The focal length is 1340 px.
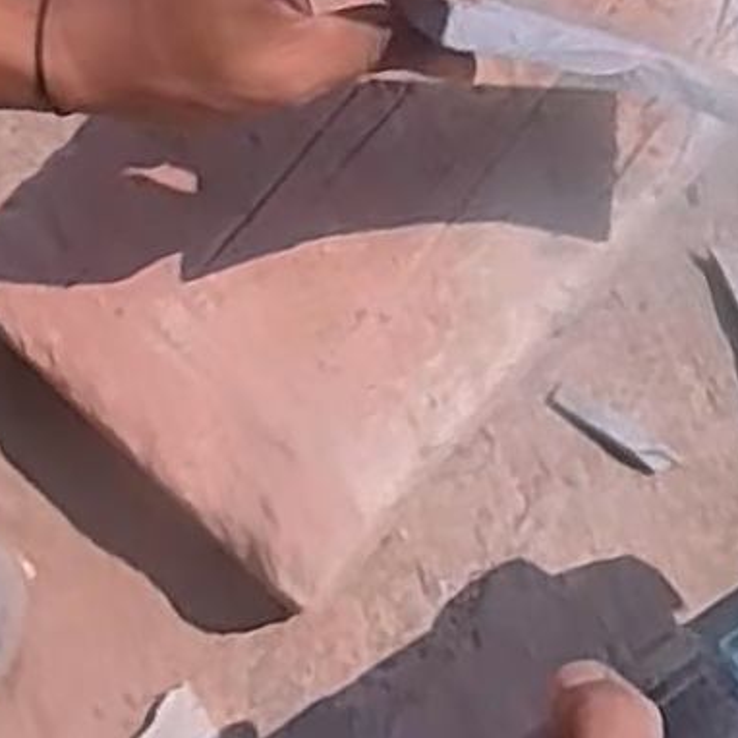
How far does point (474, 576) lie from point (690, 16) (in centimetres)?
26.3

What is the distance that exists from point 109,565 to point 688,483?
262 mm

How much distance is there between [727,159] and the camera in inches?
25.75

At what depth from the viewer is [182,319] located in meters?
0.530

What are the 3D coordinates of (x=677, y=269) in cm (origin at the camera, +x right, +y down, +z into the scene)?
(14.8, -4.9, 64.3)

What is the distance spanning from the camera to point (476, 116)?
0.553 metres

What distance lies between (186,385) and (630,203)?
0.193m

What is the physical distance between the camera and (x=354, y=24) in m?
0.398

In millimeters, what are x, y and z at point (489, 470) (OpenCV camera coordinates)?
(55, 44, 619)

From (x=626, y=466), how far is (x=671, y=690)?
254 millimetres

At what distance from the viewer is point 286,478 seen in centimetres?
52.1

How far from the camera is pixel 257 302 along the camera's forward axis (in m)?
0.532

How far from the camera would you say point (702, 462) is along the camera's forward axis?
0.624m

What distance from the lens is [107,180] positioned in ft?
1.781

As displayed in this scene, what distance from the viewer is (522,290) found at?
53.5 centimetres

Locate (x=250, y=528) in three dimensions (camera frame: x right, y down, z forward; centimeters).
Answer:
(-4.5, 5.9, 52.0)

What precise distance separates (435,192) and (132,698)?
24.9 cm
